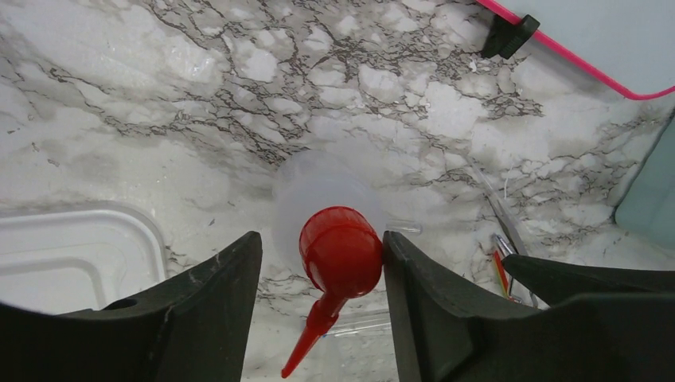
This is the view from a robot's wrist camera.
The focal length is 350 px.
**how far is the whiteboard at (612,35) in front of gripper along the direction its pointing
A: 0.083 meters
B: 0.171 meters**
B: 0.171 meters

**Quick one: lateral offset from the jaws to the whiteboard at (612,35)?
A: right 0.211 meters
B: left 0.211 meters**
A: right 0.211 meters

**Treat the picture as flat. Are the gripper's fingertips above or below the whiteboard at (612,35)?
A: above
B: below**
B: below

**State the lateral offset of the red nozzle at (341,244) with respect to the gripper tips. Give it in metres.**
right 0.007 meters

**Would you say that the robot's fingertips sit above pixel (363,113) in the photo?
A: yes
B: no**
B: no

